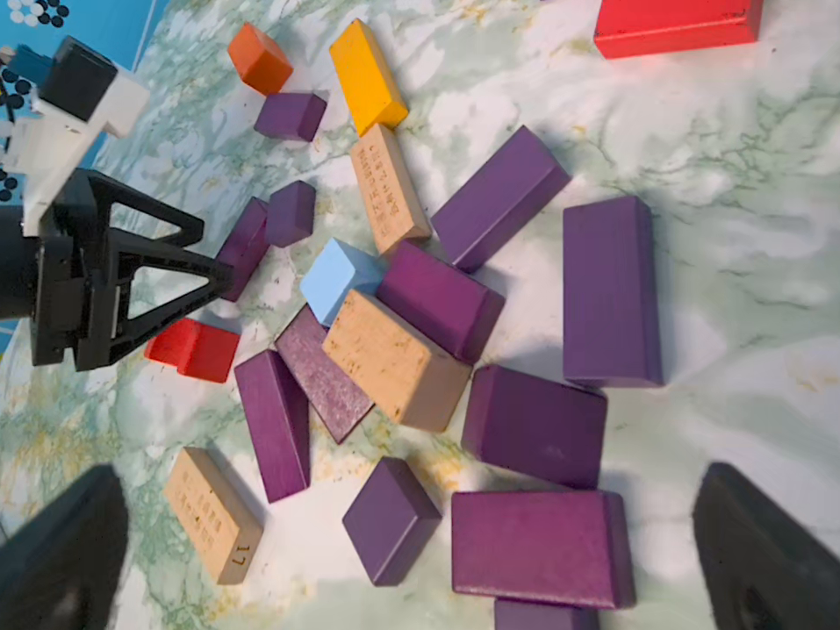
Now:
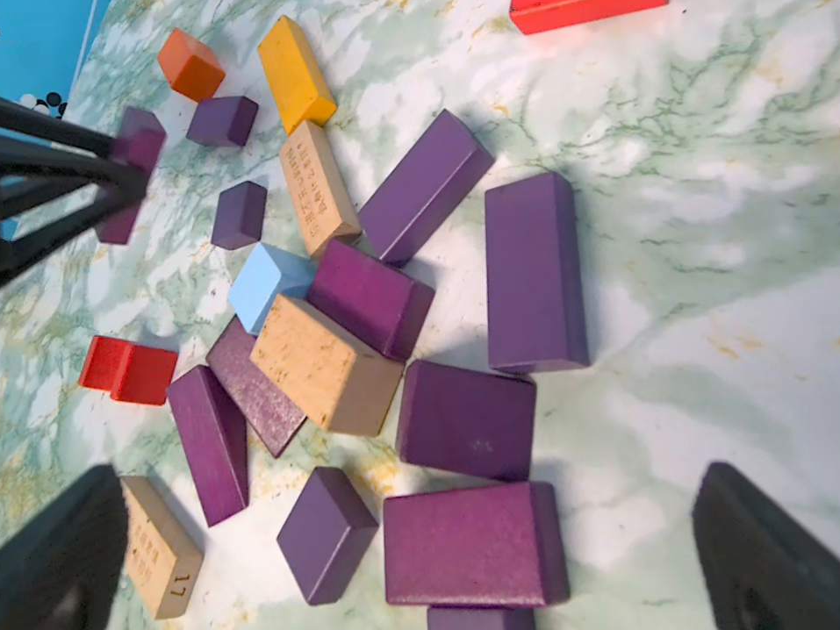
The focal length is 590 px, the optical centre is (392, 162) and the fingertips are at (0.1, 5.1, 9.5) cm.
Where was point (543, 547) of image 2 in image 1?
[613, 553]
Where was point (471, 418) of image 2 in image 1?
[542, 424]
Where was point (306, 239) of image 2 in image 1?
[376, 238]
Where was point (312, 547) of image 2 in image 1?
[377, 531]
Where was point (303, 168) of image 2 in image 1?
[374, 169]
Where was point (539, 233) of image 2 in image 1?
[617, 254]
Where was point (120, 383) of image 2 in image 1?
[187, 359]
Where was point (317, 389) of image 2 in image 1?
[390, 383]
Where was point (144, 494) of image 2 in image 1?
[204, 465]
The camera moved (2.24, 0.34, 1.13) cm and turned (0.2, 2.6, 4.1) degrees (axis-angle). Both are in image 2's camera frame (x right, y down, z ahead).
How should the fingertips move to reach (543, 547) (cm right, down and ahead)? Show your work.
Match in image 1: (613, 553)
Lens distortion: small
Without the rotation = (613, 553) rotated by (-0.2, -2.6, -4.1) degrees = (610, 534)
Parallax in x = 610 - 543 = 67 px
Pixels from centre = 610 - 392 = 218 px
Depth = (focal length × move right - pixels from centre × move ahead) / parallax = (590 × 2.24 - 218 × 1.13) / 67 = (1321.6 - 246.34) / 67 = 1075.26 / 67 = 16.0 cm
Right of the camera ≈ 4.1 cm
Down from the camera ≈ 9.8 cm
Offset = (right, down, depth) - fingertips = (4.1, 9.8, 16.0) - (0.1, 5.1, 9.5) = (4.0, 4.7, 6.5) cm
Between the fingers? no
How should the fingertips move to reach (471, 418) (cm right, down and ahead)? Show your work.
Match in image 1: (542, 424)
Lens distortion: small
Without the rotation = (542, 424) rotated by (-0.2, -2.6, -4.1) degrees = (532, 413)
Parallax in x = 532 - 471 = 61 px
Pixels from centre = 532 - 392 = 140 px
Depth = (focal length × move right - pixels from centre × move ahead) / parallax = (590 × 2.24 - 140 × 1.13) / 61 = (1321.6 - 158.2) / 61 = 1163.4 / 61 = 19.1 cm
Right of the camera ≈ 2.5 cm
Down from the camera ≈ 7.7 cm
Offset = (right, down, depth) - fingertips = (2.5, 7.7, 19.1) - (0.1, 5.1, 9.5) = (2.4, 2.6, 9.6) cm
Between the fingers? no
